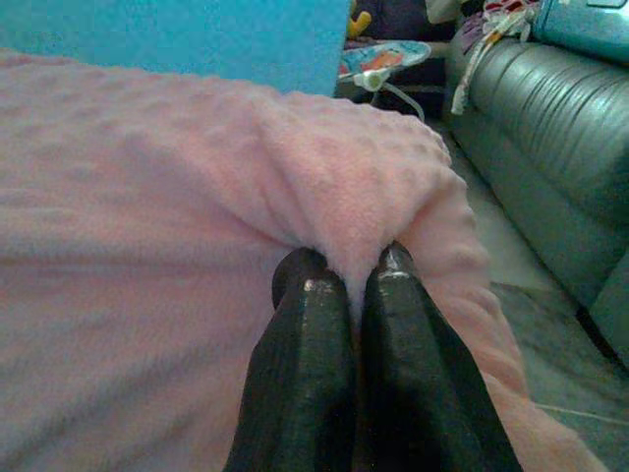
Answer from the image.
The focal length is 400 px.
For the spot at pixel (x=486, y=321) versus the fleece @ (x=355, y=198), the deeper object is the spot at pixel (x=486, y=321).
The fleece @ (x=355, y=198) and the spot at pixel (x=533, y=151) are 91.4 cm apart.
Looking through the camera, the spot at pixel (x=163, y=243) is about 10.6 cm away.
From the lens, the spot at pixel (x=397, y=234) is about 8.9 cm away.
Taking depth into account, the spot at pixel (x=310, y=159) and the spot at pixel (x=486, y=321) are 6.9 cm apart.
From the camera's viewpoint, the closer of the spot at pixel (x=50, y=375) and the spot at pixel (x=533, y=151) is the spot at pixel (x=50, y=375).
